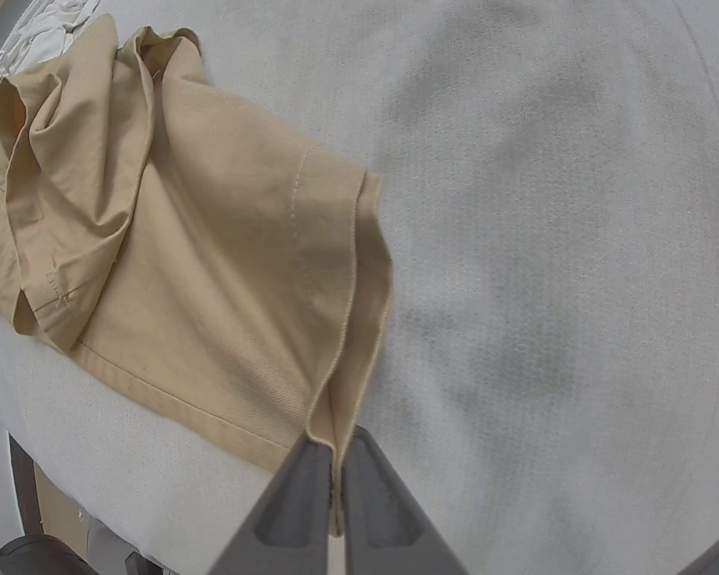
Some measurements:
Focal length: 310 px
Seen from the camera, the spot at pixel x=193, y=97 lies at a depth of 5 inches.
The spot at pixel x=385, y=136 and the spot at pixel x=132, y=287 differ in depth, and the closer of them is the spot at pixel x=385, y=136.
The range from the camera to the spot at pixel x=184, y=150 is 5 inches.
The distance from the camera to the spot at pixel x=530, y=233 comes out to 4 inches.
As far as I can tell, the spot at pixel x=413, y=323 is 5 inches from the camera.
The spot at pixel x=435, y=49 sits 5 inches from the camera.
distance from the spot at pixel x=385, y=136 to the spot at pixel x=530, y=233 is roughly 3 inches
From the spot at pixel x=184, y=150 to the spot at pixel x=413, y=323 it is 5 inches.
